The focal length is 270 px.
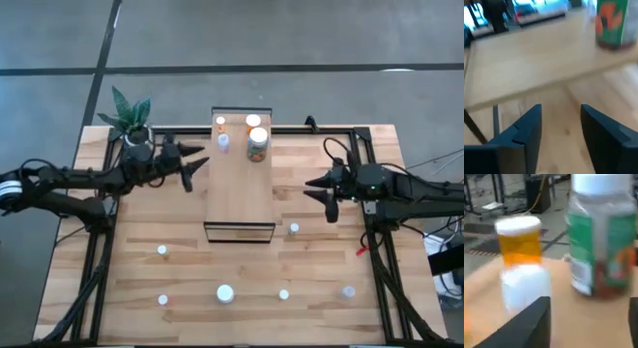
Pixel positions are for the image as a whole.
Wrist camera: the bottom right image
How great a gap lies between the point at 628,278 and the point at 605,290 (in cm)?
2.5

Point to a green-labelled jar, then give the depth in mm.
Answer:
(603, 230), 221 mm

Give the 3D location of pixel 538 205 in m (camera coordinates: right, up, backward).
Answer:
(-0.173, 0.801, -3.898)

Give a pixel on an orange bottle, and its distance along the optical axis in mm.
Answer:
(520, 240), 263 mm

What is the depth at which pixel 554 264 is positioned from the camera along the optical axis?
0.331 meters

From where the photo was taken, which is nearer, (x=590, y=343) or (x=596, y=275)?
(x=590, y=343)

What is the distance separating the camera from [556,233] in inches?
129.35

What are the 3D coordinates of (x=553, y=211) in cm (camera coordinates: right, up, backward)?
(4.5, 75.8, -410.9)

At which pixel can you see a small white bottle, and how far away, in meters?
(524, 285), 0.169 meters

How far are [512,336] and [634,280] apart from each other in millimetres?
229

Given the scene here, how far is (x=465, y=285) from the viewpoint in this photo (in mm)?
302

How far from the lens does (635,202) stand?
229mm

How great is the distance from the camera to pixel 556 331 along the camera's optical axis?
0.711 feet

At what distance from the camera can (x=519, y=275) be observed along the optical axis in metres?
0.177

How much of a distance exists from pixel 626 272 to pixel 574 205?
77 mm

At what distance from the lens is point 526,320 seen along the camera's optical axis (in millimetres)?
83

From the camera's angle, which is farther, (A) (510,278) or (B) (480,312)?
(B) (480,312)

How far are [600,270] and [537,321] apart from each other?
0.164 m

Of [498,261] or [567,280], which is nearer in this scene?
[567,280]

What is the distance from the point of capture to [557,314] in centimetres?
23.7
